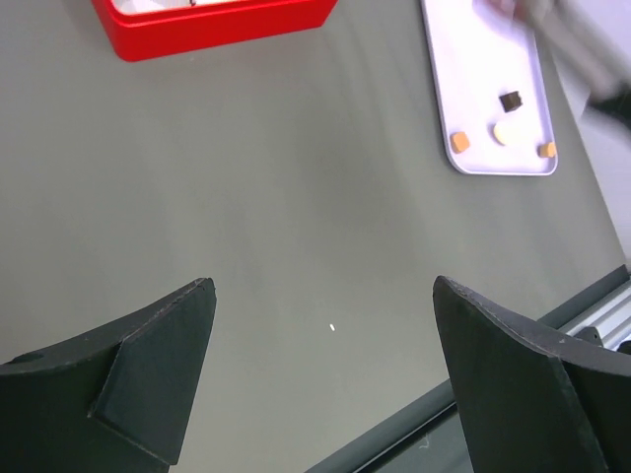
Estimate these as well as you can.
[request] Tell me whether the red tray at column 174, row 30 sits left of the fingers. True or false?
[reply] True
[request] Going 20 cm along the direction the fingers point: short of the red tray still? True or false?
[reply] True
